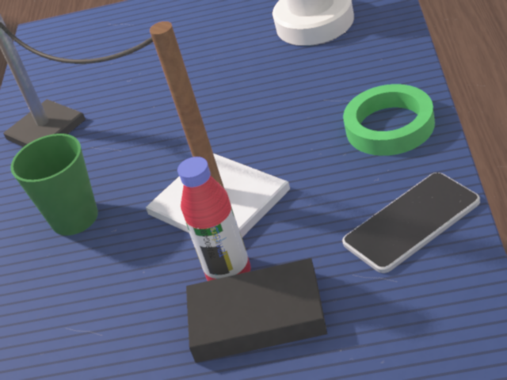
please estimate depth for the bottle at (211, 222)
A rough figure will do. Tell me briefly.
It's 37 in away.
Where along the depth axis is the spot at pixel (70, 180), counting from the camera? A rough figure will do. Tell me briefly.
42 in or so.
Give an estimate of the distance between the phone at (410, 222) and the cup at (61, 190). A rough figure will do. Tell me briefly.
I get 15 in.
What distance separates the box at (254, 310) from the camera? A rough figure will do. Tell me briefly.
It's roughly 37 in from the lens.
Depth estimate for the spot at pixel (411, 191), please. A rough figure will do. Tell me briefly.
It's 41 in away.
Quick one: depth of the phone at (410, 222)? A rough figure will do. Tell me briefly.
It's 40 in away.
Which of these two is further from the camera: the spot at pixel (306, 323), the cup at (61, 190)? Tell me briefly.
The cup at (61, 190) sits farther back.
